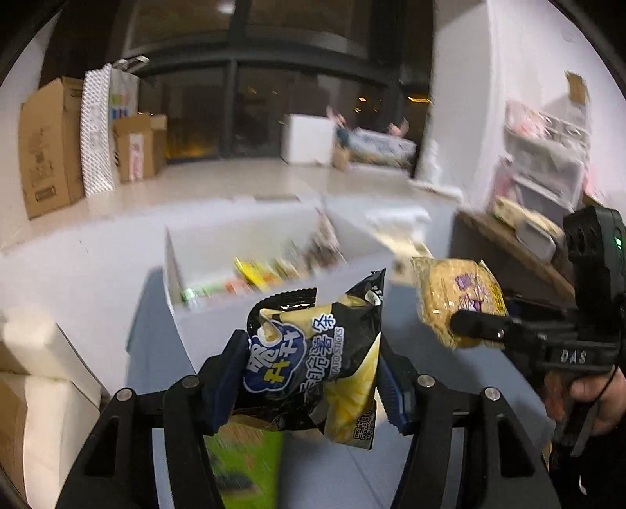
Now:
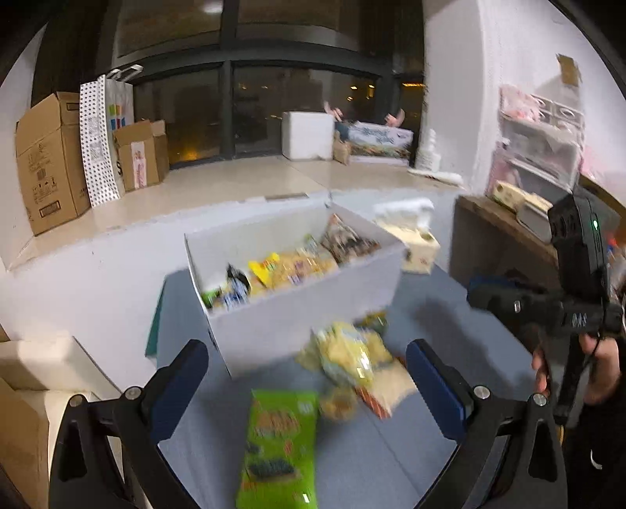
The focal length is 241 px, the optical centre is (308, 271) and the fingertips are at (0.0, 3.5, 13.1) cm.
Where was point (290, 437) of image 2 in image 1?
[253, 452]
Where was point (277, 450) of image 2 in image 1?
[239, 463]
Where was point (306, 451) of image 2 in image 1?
[268, 468]
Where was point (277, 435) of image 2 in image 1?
[240, 448]
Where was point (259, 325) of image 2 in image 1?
[228, 328]
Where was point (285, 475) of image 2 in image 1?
[244, 490]
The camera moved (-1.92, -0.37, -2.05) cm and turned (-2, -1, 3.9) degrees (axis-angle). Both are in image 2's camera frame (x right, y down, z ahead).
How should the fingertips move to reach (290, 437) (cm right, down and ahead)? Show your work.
Match in image 1: (253, 452)
Lens distortion: too large to triangulate
Depth ≈ 20.8 cm
Right of the camera ≈ -1.9 cm
Down from the camera ≈ 17.4 cm
Offset = (right, down, depth) − fingertips = (-1.9, 17.4, 20.8) − (0.0, 3.5, 13.1) = (-1.9, 13.9, 7.7) cm
Between the fingers? no
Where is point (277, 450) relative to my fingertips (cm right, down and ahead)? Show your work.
Match in image 1: (239, 463)
Lens distortion: too large to triangulate
Depth ≈ 19.4 cm
Right of the camera ≈ -3.1 cm
Down from the camera ≈ 18.2 cm
Offset = (right, down, depth) − fingertips = (-3.1, 18.2, 19.4) − (0.0, 3.5, 13.1) = (-3.1, 14.7, 6.3) cm
Between the fingers? no
